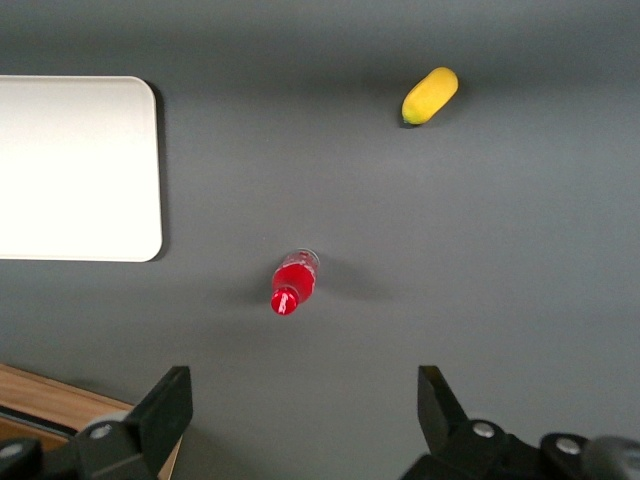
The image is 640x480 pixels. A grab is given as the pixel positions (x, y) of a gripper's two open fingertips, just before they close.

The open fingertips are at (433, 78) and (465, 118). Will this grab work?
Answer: No

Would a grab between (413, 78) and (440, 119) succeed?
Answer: Yes

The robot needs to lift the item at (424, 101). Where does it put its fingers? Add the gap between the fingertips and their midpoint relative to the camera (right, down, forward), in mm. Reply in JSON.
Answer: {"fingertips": [[411, 81], [443, 114]], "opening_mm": 63, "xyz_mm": [141, -195, 524]}

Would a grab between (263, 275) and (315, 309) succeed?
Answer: Yes

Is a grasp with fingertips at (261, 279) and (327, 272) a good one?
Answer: No

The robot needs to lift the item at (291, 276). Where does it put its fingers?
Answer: [[266, 280], [314, 297]]

